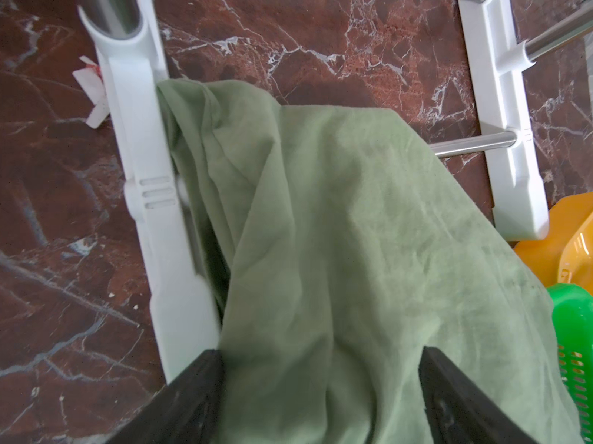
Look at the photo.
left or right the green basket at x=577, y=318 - Right.
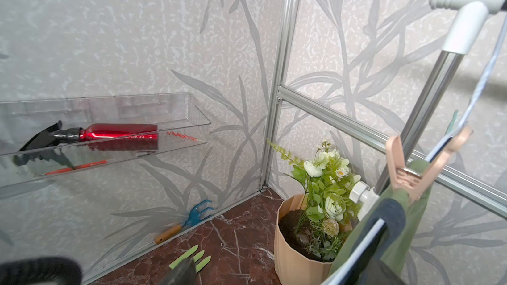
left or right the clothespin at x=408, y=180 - Right.
